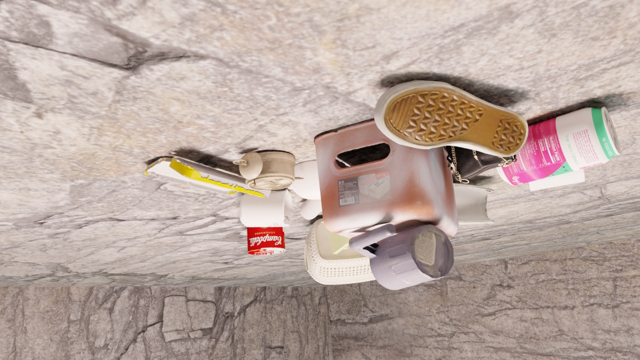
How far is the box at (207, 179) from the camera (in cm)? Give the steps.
Edge pixels: (150, 163), (270, 192)
Actual size ≈ 22.0 cm
Size in pixels = √((270 - 150)² + (192 - 163)²) = 123 px
Focal length ≈ 460 px
Distance from the camera = focal length × actual size / size in pixels = 460 × 22.0 / 123 = 82.3 cm
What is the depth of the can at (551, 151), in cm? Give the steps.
Edge pixels: (497, 169), (617, 136)
Actual size ≈ 19.6 cm
Size in pixels = √((617 - 497)² + (169 - 136)²) = 124 px
Distance from the camera = focal length × actual size / size in pixels = 460 × 19.6 / 124 = 72.7 cm
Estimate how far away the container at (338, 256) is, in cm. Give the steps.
Edge pixels: (308, 233), (374, 280)
Actual size ≈ 22.3 cm
Size in pixels = √((374 - 308)² + (280 - 233)²) = 81 px
Distance from the camera = focal length × actual size / size in pixels = 460 × 22.3 / 81 = 126.6 cm
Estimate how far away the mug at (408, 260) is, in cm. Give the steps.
Edge pixels: (350, 247), (453, 248)
Actual size ≈ 15.4 cm
Size in pixels = √((453 - 350)² + (248 - 247)²) = 103 px
Distance from the camera = focal length × actual size / size in pixels = 460 × 15.4 / 103 = 68.8 cm
